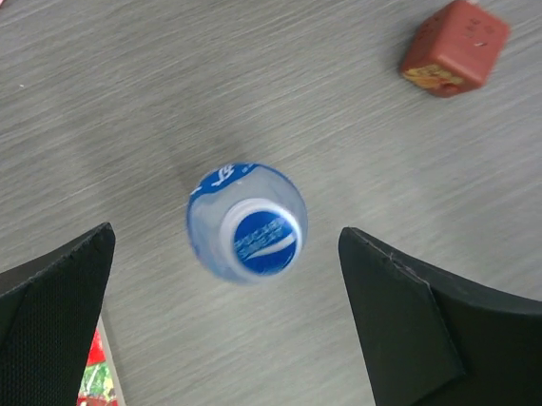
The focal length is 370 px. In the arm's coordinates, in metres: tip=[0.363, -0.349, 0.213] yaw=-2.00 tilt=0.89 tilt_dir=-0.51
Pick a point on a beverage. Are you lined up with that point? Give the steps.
Beverage: at (247, 212)
Spot straight below the gripper: (226, 226)
Gap right in the picture ≈ 0.009 m
Gap up in the picture ≈ 0.006 m
Picture right, in the arm's axes = (cos(yaw), sin(yaw)) = (cos(-2.00), sin(-2.00)) = (-0.416, -0.909)
Picture up, in the arm's axes = (-sin(yaw), cos(yaw)) = (0.909, -0.416)
Move = gap right * picture right + gap up * picture up = 0.009 * (-0.416, -0.909) + 0.006 * (0.909, -0.416) = (0.002, -0.011) m
New position = tip + move = (0.363, -0.349) + (0.002, -0.011) = (0.365, -0.360) m
Length of the move = sqrt(0.002^2 + (-0.011)^2) = 0.011 m
Lined up (within 0.02 m)? 0.011 < 0.02, so yes
